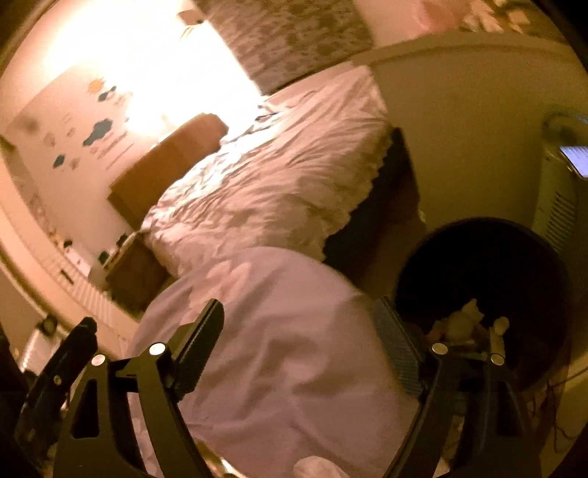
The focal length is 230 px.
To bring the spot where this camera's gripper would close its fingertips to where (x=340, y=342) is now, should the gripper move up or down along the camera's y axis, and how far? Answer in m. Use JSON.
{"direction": "down", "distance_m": 0.048}

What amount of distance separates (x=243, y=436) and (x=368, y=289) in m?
0.730

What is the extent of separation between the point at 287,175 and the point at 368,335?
24.41 inches

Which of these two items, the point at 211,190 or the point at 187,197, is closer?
the point at 211,190

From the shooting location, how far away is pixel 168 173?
80.03 inches

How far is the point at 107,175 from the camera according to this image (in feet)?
5.398

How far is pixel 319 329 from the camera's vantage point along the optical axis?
0.667 ft

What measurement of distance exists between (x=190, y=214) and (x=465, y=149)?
1370 millimetres

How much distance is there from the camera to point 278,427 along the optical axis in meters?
0.162

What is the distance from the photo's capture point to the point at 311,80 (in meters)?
1.461

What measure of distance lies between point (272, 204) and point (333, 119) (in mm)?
708

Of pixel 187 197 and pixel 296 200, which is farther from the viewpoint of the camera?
pixel 187 197

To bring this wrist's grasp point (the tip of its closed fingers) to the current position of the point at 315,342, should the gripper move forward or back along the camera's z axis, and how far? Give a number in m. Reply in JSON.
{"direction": "forward", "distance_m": 0.068}

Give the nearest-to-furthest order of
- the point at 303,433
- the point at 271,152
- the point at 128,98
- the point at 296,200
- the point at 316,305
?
the point at 303,433 → the point at 316,305 → the point at 296,200 → the point at 271,152 → the point at 128,98

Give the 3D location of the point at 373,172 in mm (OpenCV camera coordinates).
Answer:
(285, -270, 774)

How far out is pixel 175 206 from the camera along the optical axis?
63.50 inches

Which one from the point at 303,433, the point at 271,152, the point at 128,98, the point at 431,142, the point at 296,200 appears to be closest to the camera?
the point at 303,433

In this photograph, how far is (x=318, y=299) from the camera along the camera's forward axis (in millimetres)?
234

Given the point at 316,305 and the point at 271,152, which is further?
the point at 271,152

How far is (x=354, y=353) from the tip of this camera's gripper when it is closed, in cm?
8.6

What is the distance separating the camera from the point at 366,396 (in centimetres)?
14.5

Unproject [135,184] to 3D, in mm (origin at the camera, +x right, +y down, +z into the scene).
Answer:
(-1597, -616, 1806)

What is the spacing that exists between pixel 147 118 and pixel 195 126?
59.6cm

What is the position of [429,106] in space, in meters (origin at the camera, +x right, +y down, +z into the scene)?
(0.256, -0.267, 0.321)

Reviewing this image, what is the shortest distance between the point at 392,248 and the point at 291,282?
0.730 m

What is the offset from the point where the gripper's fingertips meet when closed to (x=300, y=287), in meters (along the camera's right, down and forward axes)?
(0.005, 0.012, 0.133)

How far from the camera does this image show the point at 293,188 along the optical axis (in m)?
0.631
